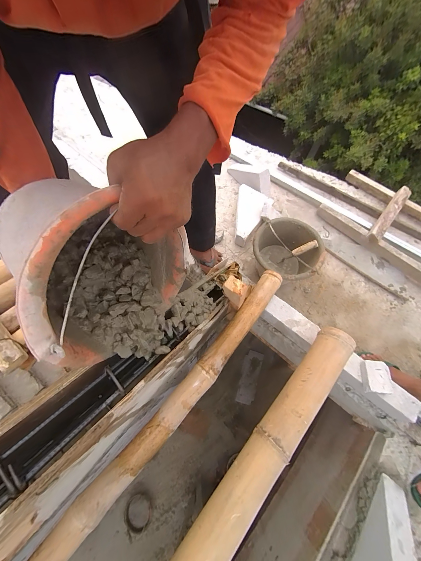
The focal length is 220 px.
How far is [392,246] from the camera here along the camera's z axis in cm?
99.2

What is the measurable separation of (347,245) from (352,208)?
0.778ft

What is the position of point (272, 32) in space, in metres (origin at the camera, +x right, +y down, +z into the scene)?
(0.064, -0.257, 0.224)

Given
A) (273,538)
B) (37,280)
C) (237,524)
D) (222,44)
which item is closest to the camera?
(37,280)

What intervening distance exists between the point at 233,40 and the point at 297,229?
79.9cm

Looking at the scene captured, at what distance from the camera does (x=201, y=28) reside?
0.359 metres

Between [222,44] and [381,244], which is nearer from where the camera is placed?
[222,44]

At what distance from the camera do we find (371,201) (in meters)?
1.178

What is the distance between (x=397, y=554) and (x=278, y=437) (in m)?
0.472

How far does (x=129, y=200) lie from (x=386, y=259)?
47.99 inches

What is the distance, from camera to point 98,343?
1.270ft

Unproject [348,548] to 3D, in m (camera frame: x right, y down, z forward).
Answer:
(0.411, 0.800, 0.646)

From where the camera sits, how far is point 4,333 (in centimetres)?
61.0

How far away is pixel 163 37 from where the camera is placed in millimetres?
366

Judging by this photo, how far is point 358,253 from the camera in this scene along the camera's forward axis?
3.459ft

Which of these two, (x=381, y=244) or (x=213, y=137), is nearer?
(x=213, y=137)

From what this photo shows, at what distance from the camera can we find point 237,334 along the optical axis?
67.9cm

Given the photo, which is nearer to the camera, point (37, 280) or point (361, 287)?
point (37, 280)

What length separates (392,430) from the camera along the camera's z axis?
30.27 inches

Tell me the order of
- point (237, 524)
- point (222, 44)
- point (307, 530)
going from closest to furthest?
1. point (222, 44)
2. point (237, 524)
3. point (307, 530)

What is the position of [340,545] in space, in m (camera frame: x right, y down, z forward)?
(0.400, 0.818, 0.666)

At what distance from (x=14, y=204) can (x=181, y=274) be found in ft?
0.829

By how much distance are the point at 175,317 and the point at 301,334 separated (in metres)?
0.468
